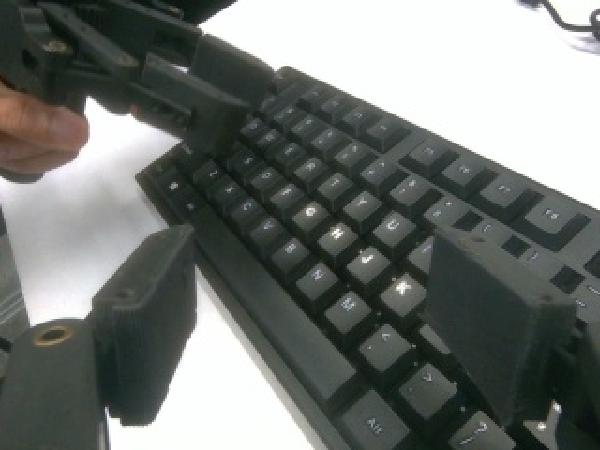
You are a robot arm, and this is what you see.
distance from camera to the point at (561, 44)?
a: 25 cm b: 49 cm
a
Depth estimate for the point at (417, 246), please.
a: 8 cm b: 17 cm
b
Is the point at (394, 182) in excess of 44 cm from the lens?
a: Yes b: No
b
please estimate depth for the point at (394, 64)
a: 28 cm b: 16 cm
a
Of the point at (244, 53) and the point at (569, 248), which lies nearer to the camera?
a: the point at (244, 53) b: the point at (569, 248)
b
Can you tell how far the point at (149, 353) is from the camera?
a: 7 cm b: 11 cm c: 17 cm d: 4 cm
a
